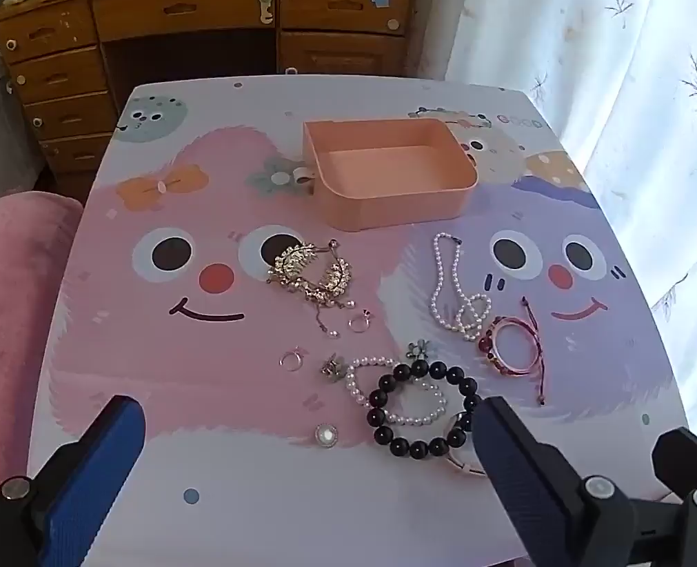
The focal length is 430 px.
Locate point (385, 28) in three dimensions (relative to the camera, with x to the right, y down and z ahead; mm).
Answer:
(108, -661, 961)

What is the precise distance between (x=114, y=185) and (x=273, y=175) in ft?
0.64

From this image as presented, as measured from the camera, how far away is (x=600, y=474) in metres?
0.32

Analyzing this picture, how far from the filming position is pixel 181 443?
30.4 cm

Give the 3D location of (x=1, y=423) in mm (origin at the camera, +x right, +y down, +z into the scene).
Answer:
(-471, 200, 413)

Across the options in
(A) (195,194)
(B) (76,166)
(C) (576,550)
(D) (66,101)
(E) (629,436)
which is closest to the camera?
(C) (576,550)

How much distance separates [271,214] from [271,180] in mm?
53

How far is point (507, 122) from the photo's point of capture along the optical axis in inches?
23.53

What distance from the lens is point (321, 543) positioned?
27.6cm

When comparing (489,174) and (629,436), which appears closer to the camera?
(629,436)

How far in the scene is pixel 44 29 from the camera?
770 millimetres

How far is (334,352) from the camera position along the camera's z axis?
1.195 feet

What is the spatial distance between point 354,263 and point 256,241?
10.1cm

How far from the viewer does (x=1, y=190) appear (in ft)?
3.46

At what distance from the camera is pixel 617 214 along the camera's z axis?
488 millimetres

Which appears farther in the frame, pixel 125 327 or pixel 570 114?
pixel 570 114

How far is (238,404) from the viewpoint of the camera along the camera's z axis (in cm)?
32.9

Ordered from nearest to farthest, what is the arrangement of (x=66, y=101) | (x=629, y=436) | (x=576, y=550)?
(x=576, y=550), (x=629, y=436), (x=66, y=101)

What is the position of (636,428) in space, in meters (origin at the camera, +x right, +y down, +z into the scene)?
(0.302, 0.150, 0.346)

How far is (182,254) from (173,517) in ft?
0.83

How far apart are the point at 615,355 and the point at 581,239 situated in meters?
0.16

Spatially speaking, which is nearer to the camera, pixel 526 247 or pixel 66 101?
pixel 526 247

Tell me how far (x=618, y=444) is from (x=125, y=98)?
1404 mm
